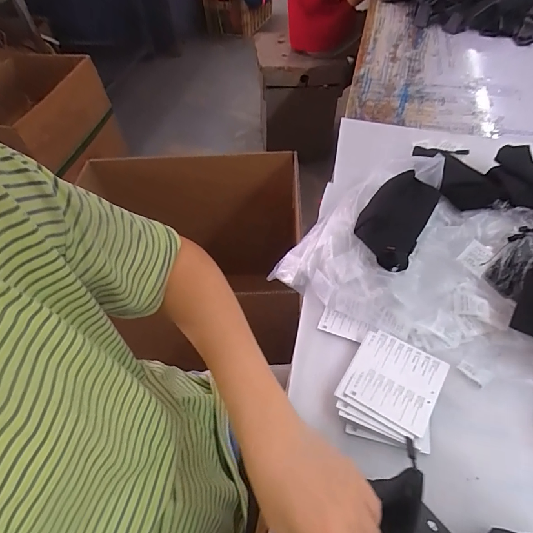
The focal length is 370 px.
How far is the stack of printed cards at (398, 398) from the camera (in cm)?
43.3
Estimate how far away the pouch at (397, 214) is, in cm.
54.4
